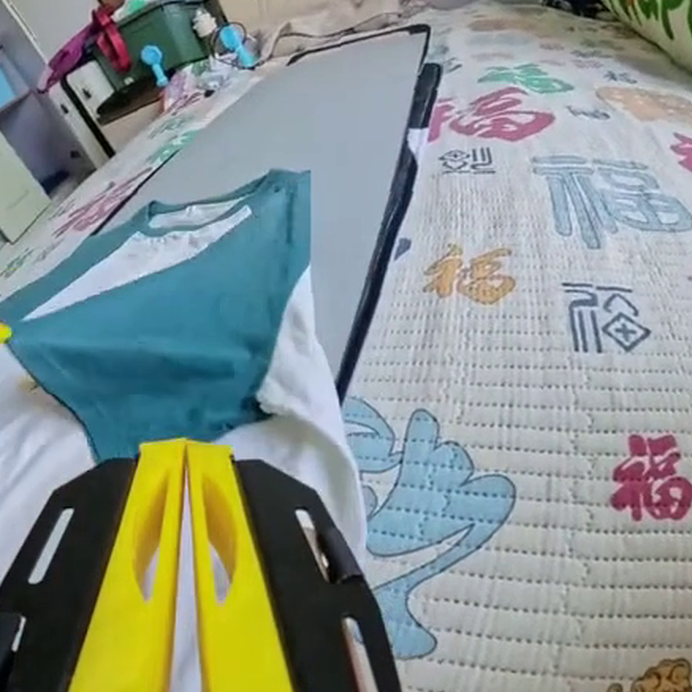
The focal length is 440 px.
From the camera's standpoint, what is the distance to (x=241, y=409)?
0.35m

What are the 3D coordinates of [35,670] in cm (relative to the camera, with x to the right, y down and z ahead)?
(-4.4, 4.8, 4.3)

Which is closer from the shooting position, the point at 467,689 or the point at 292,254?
the point at 467,689

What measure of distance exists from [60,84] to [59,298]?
105.18 inches

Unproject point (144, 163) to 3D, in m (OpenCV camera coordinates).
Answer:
(-0.540, -0.562, 1.200)

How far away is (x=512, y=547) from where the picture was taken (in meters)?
0.26

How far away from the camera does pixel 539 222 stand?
19.58 inches

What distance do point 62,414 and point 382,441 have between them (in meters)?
0.34

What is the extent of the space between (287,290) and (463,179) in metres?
0.31

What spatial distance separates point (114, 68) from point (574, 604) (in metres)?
3.20

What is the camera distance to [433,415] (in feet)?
1.12

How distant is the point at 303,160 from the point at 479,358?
495 mm

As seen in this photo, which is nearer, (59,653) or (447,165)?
(59,653)

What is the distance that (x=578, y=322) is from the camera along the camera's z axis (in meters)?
0.39

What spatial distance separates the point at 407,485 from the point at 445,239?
11.49 inches

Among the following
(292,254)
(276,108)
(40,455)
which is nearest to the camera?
(40,455)

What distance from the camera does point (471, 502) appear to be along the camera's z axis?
0.949 ft

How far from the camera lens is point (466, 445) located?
1.052 ft

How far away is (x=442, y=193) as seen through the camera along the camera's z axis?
571 millimetres

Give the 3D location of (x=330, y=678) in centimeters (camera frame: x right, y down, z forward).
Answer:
(0.1, 5.0, 5.7)

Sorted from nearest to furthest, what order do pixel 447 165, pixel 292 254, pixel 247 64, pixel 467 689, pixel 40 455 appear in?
1. pixel 467 689
2. pixel 40 455
3. pixel 292 254
4. pixel 447 165
5. pixel 247 64

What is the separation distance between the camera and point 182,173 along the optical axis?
0.91m

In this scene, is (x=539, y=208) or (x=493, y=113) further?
(x=493, y=113)
